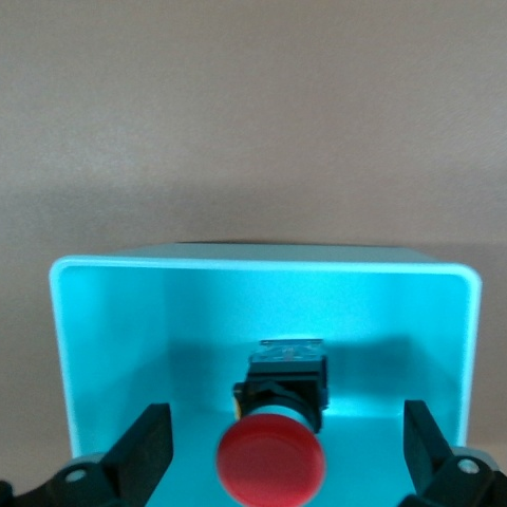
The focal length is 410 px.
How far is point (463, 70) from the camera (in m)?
0.185
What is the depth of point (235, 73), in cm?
19.0
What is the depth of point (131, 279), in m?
0.177
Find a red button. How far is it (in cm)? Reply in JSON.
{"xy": [270, 458], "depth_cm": 13.7}
